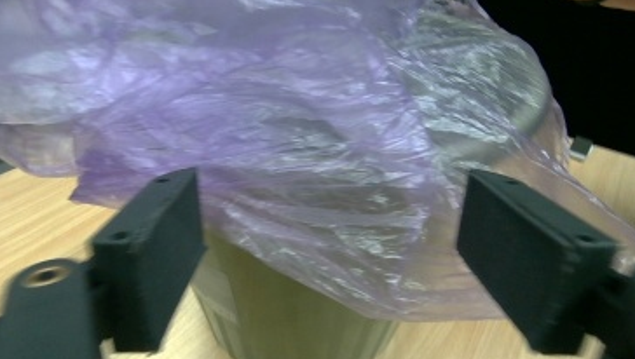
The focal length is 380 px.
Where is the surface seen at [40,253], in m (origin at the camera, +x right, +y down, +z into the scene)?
(-0.247, 0.066, 0.323)

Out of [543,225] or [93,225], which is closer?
[543,225]

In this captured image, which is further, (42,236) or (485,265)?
(42,236)

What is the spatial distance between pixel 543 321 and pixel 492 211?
0.024 metres

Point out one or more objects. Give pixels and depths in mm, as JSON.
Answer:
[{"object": "bag", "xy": [279, 136], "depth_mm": 107}, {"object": "bin wall", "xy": [297, 337], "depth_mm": 204}]

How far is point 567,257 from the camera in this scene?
67 millimetres

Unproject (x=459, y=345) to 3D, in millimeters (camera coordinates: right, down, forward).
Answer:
(105, 123, 281)

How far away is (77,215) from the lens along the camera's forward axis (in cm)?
36.2

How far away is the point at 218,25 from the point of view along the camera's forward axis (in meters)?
0.150

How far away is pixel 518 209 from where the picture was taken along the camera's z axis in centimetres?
7.9

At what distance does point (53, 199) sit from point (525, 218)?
43.6 centimetres

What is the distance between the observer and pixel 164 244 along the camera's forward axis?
0.074m

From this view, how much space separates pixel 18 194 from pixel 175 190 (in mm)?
409

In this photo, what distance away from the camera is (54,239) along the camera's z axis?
0.337 meters

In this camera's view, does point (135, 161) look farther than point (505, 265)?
Yes

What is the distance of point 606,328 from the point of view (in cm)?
6.5

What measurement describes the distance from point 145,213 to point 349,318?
0.487ft

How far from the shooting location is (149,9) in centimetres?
15.2
